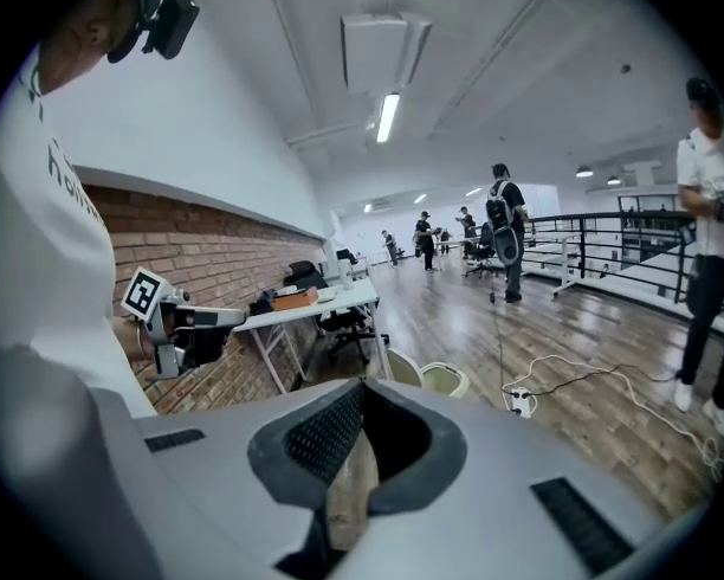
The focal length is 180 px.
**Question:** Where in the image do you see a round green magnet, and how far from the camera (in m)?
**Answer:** no round green magnet in view

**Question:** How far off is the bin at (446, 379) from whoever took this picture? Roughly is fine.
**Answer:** approximately 0.7 m

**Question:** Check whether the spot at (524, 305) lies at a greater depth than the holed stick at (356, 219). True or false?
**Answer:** not found

